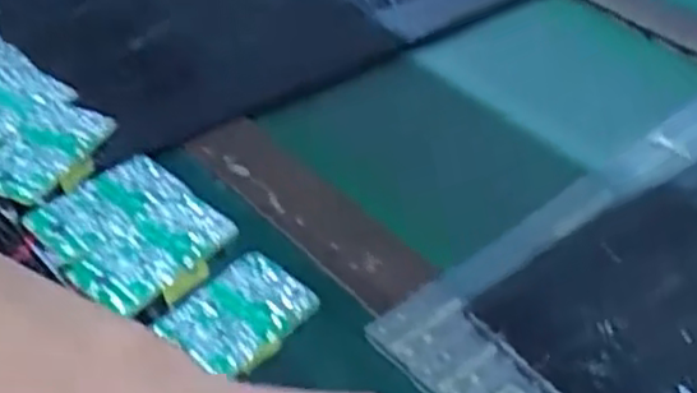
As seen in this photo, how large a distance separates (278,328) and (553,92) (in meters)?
0.442

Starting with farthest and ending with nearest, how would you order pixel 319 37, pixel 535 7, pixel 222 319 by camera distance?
pixel 319 37 → pixel 535 7 → pixel 222 319

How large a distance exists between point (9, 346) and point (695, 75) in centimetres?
60.8

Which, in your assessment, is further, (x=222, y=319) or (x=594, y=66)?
(x=594, y=66)

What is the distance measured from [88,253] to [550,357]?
0.715ft

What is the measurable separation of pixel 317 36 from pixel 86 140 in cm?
37.6

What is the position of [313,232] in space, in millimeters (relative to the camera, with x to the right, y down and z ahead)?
(-20, 22, 526)

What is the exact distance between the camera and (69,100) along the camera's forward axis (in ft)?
1.481

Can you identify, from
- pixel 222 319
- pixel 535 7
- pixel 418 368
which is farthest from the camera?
pixel 535 7

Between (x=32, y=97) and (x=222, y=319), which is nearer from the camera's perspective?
(x=222, y=319)

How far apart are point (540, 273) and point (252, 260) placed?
0.162 meters

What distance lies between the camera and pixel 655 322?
0.437m

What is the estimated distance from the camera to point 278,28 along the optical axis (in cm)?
79.7

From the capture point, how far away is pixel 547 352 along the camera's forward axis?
0.424 metres

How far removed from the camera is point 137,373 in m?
0.259

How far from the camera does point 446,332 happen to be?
44.8 cm

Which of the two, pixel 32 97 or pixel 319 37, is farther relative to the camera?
pixel 319 37

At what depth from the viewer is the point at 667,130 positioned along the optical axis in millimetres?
561

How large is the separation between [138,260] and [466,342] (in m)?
0.167

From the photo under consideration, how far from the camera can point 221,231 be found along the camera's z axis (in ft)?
1.252

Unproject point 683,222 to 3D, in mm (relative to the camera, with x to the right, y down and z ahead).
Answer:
(189, 15, 487)

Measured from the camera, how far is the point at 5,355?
26.0 cm

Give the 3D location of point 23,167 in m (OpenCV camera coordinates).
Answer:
(-0.147, -0.013, 0.417)
